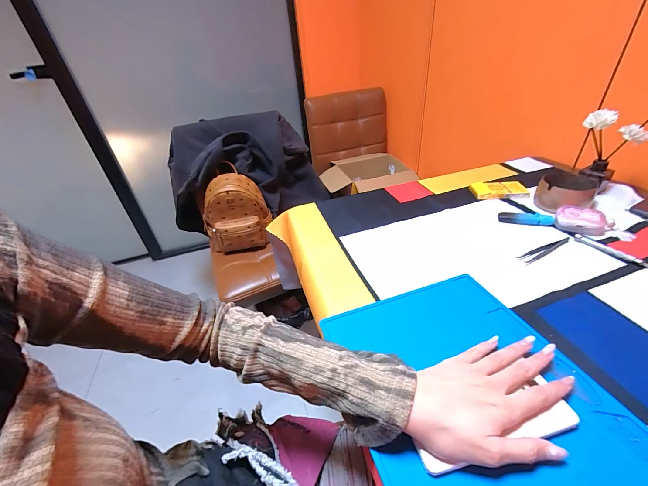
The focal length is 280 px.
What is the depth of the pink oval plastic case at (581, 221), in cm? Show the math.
Endpoints: (554, 216), (608, 224)
Real size ≈ 9.3 cm
Size in pixels = √((608 - 554)² + (224 - 216)²) = 55 px
Distance from the camera = focal length · real size / size in pixels = 280 · 9.3 / 55 = 47.3 cm
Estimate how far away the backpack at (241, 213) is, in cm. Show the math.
Endpoints: (235, 172), (235, 251)
Real size ≈ 27.6 cm
Size in pixels = 251 - 172 = 79 px
Distance from the camera = focal length · real size / size in pixels = 280 · 27.6 / 79 = 97.8 cm
